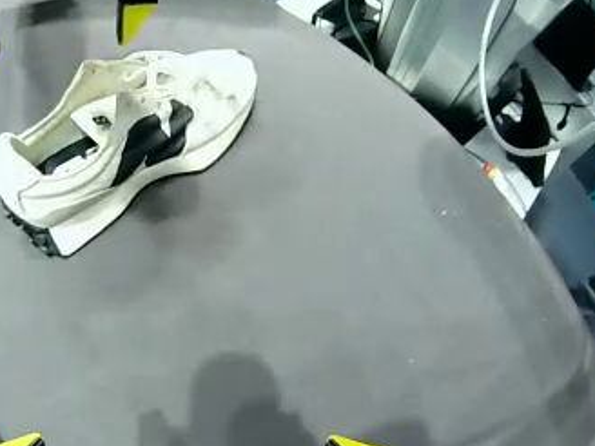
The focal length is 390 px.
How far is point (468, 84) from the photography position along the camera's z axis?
774 millimetres

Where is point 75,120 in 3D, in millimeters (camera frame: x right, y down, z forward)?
(-185, -99, 288)

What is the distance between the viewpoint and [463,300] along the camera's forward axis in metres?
0.378

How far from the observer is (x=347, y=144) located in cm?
43.5

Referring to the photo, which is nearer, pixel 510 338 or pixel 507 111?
pixel 510 338

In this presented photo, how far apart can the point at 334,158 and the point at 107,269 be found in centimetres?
26.0

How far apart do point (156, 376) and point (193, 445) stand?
0.210 ft

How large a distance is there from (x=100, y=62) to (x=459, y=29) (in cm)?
68.0

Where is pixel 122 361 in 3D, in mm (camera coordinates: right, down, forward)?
(-139, 110, 271)

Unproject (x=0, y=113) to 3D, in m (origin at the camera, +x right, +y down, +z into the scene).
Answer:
(-0.350, -0.162, 0.364)

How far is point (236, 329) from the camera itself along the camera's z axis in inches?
12.12

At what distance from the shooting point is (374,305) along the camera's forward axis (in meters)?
0.349

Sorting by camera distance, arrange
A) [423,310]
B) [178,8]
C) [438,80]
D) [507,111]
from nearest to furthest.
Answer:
[423,310], [178,8], [438,80], [507,111]

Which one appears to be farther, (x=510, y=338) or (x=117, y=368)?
(x=510, y=338)

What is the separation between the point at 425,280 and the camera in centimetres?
37.6

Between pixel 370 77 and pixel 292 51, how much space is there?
111 mm

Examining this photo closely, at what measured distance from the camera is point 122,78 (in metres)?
0.303

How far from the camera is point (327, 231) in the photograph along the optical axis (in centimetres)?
37.3

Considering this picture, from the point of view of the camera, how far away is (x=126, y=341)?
0.280 metres

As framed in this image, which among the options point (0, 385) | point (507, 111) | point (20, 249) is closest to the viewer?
point (0, 385)

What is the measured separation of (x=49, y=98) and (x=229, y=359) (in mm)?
376

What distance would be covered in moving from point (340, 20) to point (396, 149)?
662 millimetres

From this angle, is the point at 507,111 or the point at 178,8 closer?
the point at 178,8
